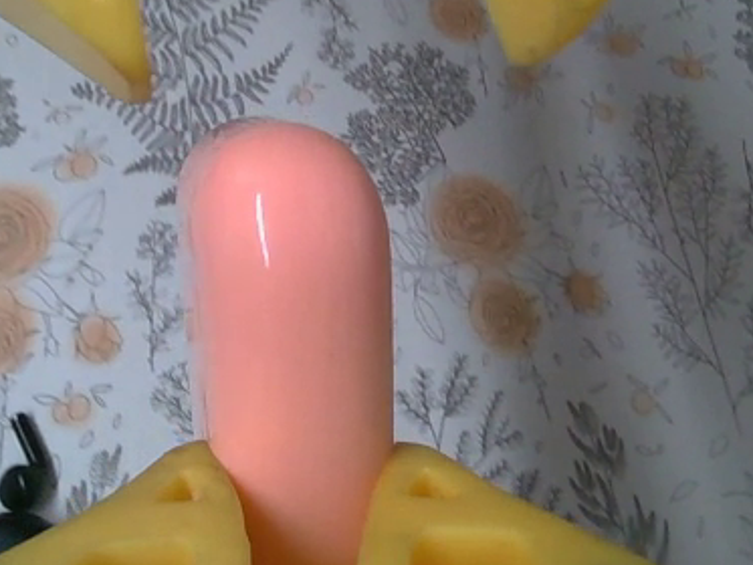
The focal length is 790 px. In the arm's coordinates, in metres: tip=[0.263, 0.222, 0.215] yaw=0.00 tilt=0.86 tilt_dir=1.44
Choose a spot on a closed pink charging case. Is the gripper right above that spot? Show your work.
Closed pink charging case: pixel (287, 317)
Going straight down, the gripper lands at: (300, 495)
Gap right in the image ≈ -0.005 m
Gap up in the image ≈ 0.015 m
Image right, in the arm's axes = (cos(yaw), sin(yaw)) = (cos(0.00), sin(0.00)) = (1.000, 0.000)
Image up, in the arm's axes = (-sin(yaw), cos(yaw)) = (0.000, 1.000)
Move = gap right × image right + gap up × image up = -0.005 × (1.000, 0.000) + 0.015 × (0.000, 1.000) = (-0.005, 0.015) m
New position = tip + move = (0.263, 0.222) + (-0.005, 0.015) = (0.258, 0.237) m
Length of the move = √((-0.005)² + 0.015²) = 0.016 m
Lined up (within 0.02 m)? 0.016 < 0.02, so yes
